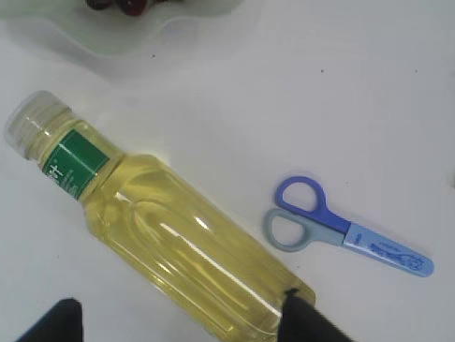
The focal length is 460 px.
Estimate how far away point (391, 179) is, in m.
0.323
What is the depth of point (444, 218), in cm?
32.7
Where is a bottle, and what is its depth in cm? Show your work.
Pixel: (143, 210)
Edge pixels: (123, 259), (187, 183)
Span in the image = sqrt((187 - 123)^2 + (259 - 183)^2) = 99 px
Actual span: about 5.7 cm
Distance = focal length * actual span / span in the image = 460 * 5.7 / 99 = 26.5 cm
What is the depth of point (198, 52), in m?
0.312
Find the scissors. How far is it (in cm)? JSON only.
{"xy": [322, 225], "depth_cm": 31.6}
